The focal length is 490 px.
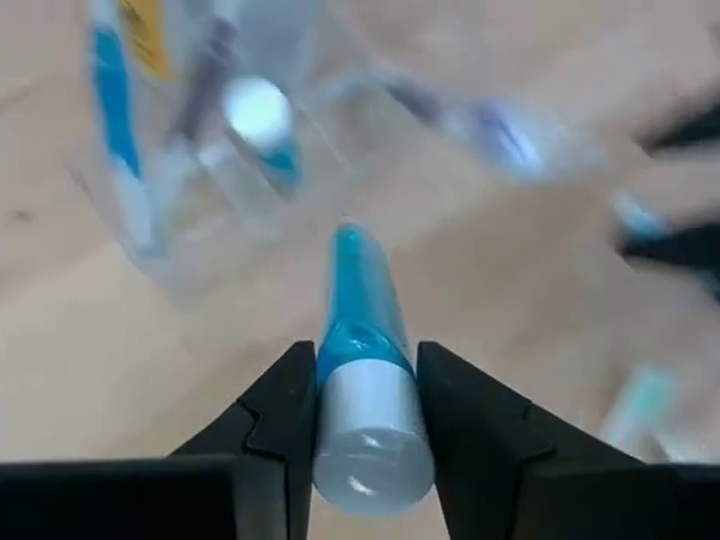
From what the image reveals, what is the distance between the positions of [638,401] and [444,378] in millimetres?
281

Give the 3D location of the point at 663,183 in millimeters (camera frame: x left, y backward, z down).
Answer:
(-206, -346, -59)

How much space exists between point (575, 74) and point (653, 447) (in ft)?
0.81

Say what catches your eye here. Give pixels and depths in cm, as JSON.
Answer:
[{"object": "white cap", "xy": [372, 426], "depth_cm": 7.9}]

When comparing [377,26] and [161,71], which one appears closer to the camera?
[161,71]

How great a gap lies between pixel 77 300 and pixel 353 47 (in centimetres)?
21.4

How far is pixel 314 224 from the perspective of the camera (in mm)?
274

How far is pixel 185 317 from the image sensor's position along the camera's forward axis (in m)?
0.25

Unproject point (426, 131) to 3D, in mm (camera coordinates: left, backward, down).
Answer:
(-40, -302, -85)

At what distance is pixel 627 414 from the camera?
0.31 metres

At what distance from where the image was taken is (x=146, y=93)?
0.26 m

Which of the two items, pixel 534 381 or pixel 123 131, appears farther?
pixel 534 381

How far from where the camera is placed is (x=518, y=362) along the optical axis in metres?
0.30

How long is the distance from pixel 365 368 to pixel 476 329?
0.696ft

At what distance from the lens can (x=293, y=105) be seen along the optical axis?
28.0cm

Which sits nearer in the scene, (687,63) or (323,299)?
(323,299)

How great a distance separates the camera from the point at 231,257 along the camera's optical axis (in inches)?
10.17

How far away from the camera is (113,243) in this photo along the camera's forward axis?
0.24 m
